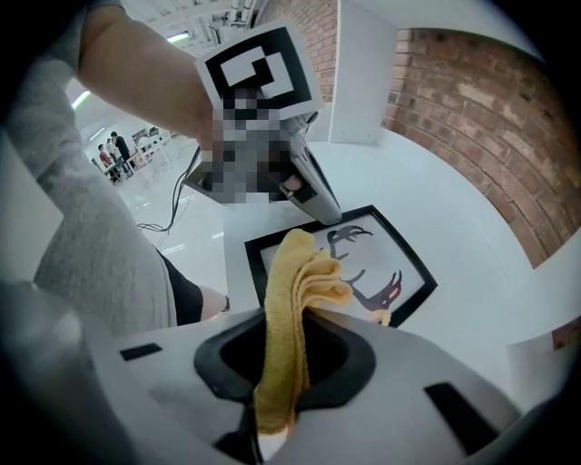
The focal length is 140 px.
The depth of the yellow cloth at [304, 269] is 10.7 centimeters.
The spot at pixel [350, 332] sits 6.0 centimeters from the camera.
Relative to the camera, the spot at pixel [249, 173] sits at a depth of 10.0 centimeters.
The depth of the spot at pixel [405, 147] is 34.6 centimeters.
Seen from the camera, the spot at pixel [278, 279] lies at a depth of 10.2 centimeters.
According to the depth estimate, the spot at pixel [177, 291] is 26.0 centimeters from the camera.
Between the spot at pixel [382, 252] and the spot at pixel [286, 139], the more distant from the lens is the spot at pixel [382, 252].
